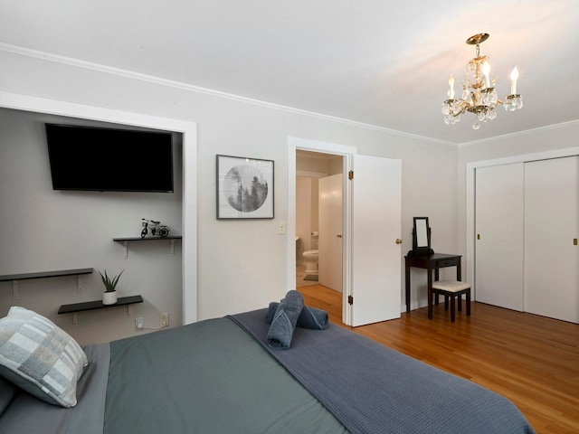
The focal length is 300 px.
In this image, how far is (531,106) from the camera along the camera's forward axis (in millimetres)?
3045

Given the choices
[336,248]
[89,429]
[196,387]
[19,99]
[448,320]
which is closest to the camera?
[89,429]

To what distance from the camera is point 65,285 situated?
2568 mm

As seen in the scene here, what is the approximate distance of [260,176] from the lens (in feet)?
9.58

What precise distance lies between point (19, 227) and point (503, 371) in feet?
13.5

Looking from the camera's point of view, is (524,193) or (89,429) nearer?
(89,429)

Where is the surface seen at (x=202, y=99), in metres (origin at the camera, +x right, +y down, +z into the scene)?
(-0.77, -1.03, 2.65)

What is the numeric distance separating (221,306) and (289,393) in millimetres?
1754

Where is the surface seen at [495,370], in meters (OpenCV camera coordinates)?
(1.73, 1.29, 2.52)

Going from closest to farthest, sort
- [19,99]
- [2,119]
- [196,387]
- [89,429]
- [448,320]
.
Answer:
[89,429] → [196,387] → [19,99] → [2,119] → [448,320]

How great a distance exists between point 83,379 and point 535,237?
16.1ft

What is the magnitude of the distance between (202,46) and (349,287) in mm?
2826

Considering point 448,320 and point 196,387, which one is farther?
point 448,320

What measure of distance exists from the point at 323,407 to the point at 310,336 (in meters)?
0.59

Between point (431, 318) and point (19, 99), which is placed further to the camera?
point (431, 318)

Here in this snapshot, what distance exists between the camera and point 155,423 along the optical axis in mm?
966

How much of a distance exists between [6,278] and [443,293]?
4379 mm

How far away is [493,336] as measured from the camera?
10.5 feet

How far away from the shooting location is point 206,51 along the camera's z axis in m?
2.05

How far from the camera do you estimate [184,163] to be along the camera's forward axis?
8.56 ft

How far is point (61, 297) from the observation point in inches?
100

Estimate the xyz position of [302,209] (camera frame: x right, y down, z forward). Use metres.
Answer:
(0.30, -0.18, 6.86)

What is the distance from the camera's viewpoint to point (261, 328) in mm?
1753
